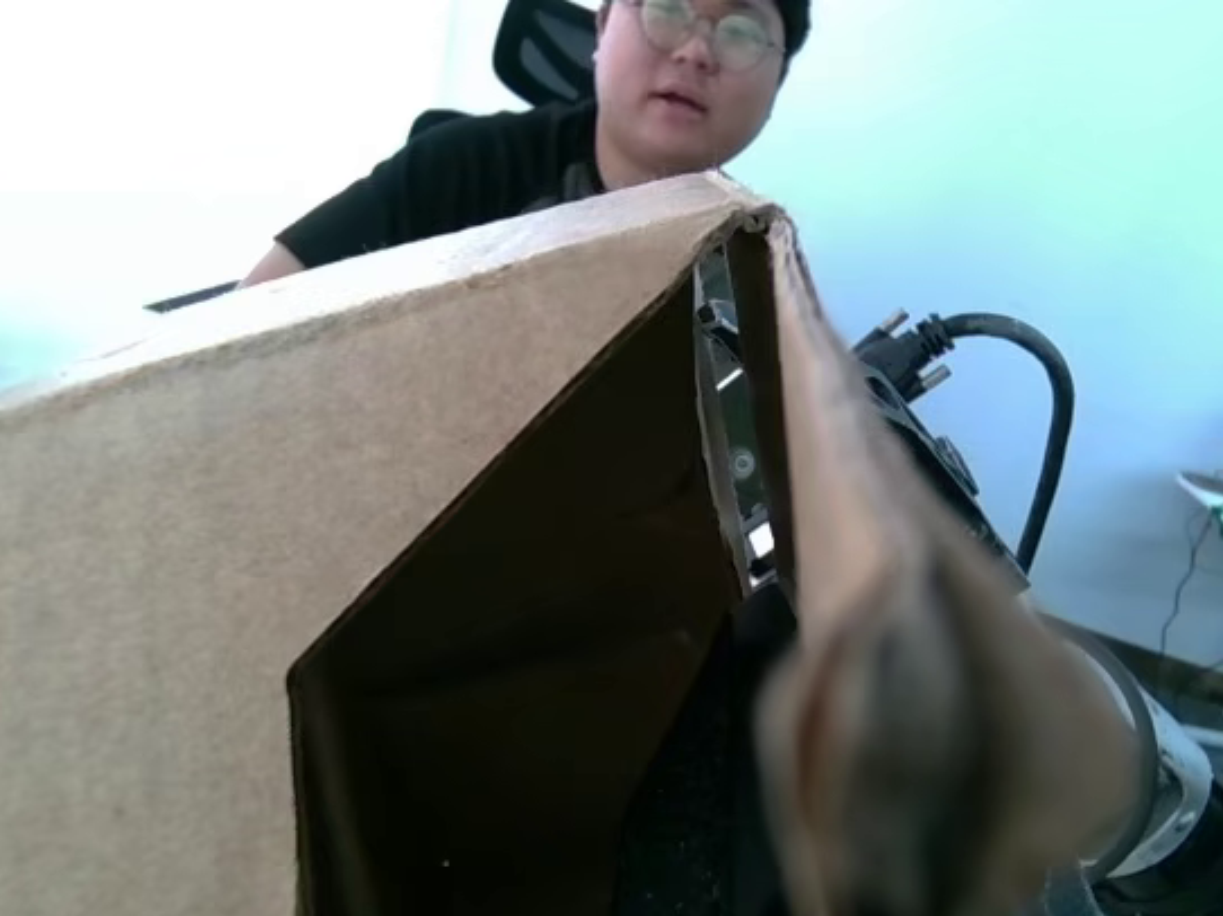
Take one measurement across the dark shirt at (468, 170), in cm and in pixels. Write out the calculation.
Physical span ~ 28.8 cm
Edges: (309, 212), (593, 138)
Span in pixels = sqrt((593 - 309)**2 + (212 - 138)**2) = 293 px
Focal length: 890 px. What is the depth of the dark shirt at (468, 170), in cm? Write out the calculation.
Distance from the camera = focal length * physical span / span in pixels = 890 * 28.8 / 293 = 87.5 cm
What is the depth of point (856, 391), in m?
0.069
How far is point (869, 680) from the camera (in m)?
0.061
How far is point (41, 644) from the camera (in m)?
0.058
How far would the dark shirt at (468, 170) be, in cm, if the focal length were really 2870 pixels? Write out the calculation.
Distance from the camera = focal length * physical span / span in pixels = 2870 * 28.8 / 293 = 282.1 cm
